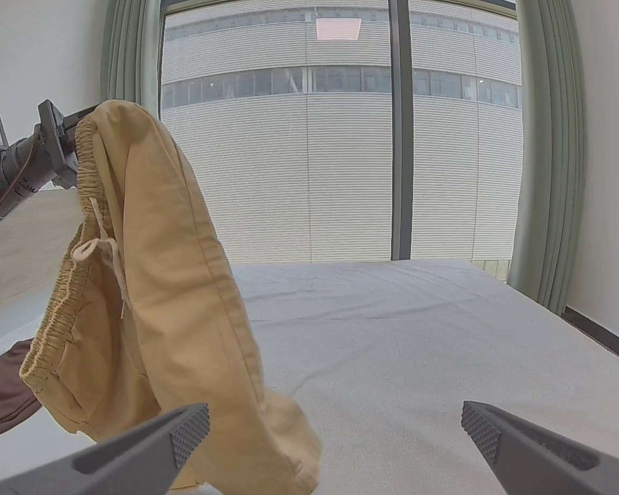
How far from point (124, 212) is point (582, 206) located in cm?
204.8

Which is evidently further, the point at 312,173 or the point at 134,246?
the point at 312,173

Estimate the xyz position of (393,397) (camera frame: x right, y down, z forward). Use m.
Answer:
(0.153, 0.280, 0.458)

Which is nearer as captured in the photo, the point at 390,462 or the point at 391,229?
the point at 390,462

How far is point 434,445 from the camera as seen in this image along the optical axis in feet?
1.104

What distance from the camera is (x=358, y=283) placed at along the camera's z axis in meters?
1.104

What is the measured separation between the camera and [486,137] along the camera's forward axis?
1334mm

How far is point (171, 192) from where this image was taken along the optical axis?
245 millimetres

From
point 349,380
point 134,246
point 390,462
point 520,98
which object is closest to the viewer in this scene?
point 134,246

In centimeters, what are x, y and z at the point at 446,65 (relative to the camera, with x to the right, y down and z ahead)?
(74.5, -104.4, 129.3)

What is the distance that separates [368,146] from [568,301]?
159.8 cm

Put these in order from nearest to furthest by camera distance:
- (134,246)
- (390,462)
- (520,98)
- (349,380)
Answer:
(134,246)
(390,462)
(349,380)
(520,98)

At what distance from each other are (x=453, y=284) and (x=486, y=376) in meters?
0.607

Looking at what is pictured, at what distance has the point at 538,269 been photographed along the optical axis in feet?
4.192

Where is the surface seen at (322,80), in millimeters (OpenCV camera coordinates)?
(56, -939, 1430)

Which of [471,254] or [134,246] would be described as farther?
[471,254]

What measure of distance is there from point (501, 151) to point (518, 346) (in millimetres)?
1265

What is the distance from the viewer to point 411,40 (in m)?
1.292

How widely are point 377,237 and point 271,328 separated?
100.1 cm

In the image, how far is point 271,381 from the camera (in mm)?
537

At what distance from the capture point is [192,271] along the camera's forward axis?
0.771 feet

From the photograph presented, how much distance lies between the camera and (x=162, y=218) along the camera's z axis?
0.788 feet

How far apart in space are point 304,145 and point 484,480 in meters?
1.550
